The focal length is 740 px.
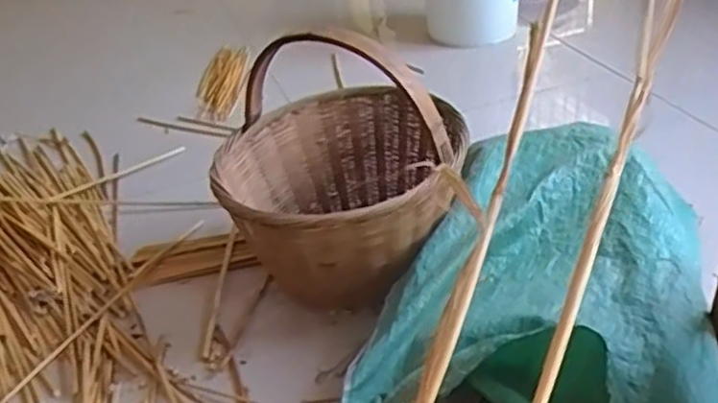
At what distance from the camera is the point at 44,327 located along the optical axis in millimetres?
1283

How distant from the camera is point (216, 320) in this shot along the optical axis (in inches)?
49.44

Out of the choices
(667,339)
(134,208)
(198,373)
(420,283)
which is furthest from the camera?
(134,208)

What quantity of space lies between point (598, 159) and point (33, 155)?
1.363 m

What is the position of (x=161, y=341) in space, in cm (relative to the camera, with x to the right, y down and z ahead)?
(-32.9, 23.3, 123.3)

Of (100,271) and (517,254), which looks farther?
(100,271)

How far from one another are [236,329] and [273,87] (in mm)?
1000

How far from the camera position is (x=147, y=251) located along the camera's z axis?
4.678 feet

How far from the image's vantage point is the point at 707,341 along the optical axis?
90.5cm

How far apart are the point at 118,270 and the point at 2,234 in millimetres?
289

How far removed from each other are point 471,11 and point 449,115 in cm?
104.7

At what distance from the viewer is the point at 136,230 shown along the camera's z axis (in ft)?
5.064

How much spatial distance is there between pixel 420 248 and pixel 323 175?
368mm

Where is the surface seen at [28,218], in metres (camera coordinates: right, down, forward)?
(-0.690, 0.035, 1.543)

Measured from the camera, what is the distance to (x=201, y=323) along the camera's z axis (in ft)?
4.102

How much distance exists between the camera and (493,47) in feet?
7.269

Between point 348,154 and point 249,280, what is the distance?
31.8 centimetres

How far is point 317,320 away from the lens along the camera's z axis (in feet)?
4.060

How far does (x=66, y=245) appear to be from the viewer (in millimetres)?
1459

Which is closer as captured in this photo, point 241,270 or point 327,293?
point 327,293

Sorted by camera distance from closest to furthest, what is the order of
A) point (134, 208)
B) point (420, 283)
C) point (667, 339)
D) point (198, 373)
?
point (667, 339) → point (420, 283) → point (198, 373) → point (134, 208)

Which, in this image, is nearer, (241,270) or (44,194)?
(241,270)

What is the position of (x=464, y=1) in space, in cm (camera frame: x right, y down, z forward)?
(31.3, -59.6, 220.5)
